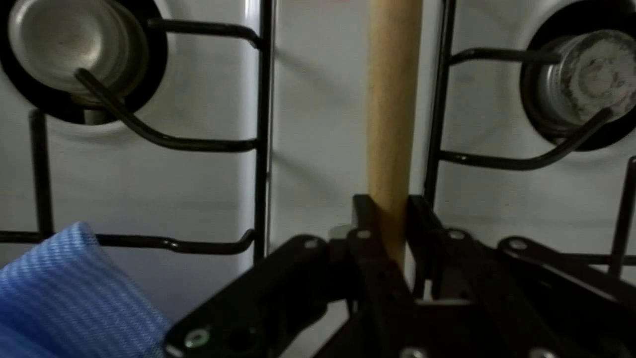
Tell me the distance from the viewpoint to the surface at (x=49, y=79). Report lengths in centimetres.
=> 21.0 cm
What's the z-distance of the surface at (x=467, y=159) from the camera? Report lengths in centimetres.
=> 20.7 cm
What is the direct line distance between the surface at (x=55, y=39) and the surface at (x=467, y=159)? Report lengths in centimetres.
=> 24.5 cm
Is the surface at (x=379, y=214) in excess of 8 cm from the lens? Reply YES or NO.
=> YES
